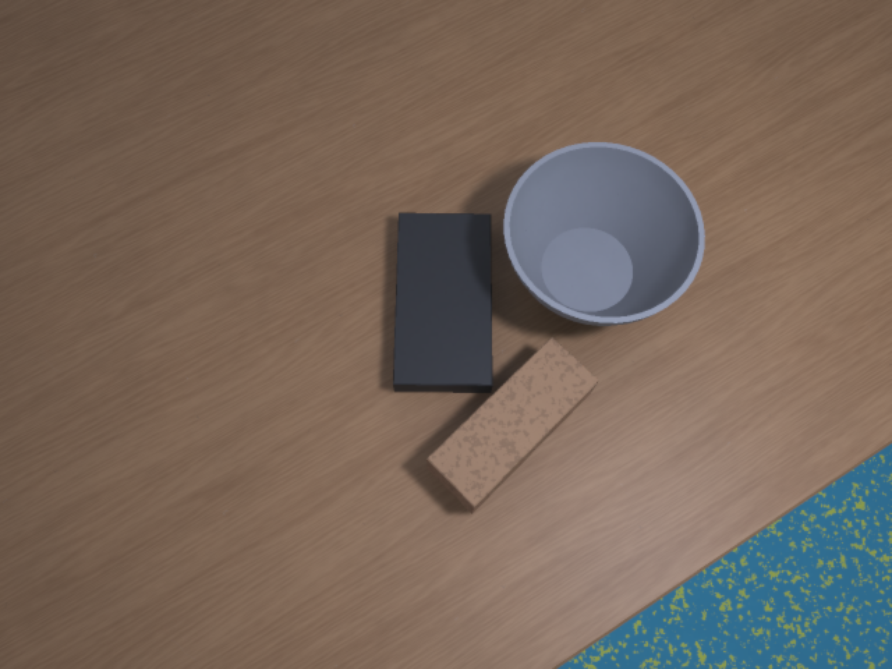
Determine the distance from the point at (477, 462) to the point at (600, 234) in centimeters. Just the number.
20.4
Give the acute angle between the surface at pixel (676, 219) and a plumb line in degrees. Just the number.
20
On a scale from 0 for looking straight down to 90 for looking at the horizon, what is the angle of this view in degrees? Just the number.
19
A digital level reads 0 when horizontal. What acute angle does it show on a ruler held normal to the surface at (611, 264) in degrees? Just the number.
90
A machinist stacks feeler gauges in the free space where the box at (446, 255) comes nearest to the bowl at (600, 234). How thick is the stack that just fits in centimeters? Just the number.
2.2
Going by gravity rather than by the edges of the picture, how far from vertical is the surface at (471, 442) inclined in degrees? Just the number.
90
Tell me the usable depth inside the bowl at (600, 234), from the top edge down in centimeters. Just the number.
6.5
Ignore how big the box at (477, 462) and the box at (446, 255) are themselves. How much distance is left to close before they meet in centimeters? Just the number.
0.7
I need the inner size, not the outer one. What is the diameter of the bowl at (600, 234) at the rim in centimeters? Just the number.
12.5
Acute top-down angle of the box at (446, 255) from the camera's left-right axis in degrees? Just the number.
89
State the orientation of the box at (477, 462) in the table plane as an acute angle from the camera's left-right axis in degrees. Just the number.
45
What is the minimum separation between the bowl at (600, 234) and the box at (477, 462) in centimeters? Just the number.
1.5
